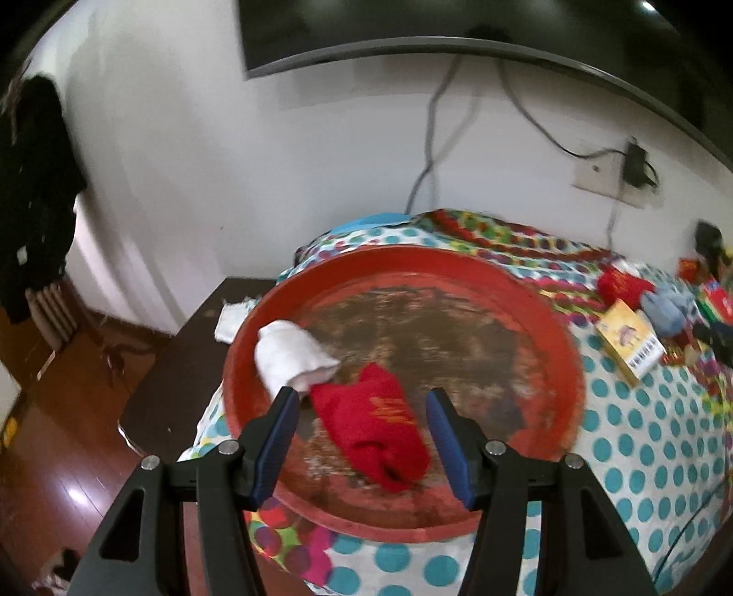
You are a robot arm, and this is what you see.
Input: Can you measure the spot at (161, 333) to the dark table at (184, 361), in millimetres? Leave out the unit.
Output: 938
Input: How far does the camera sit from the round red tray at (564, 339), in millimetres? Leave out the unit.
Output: 217
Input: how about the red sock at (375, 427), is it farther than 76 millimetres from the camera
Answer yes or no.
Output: Yes
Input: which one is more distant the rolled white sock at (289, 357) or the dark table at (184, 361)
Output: dark table
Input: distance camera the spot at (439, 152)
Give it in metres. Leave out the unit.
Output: 0.39
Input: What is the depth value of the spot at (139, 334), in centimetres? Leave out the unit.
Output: 122
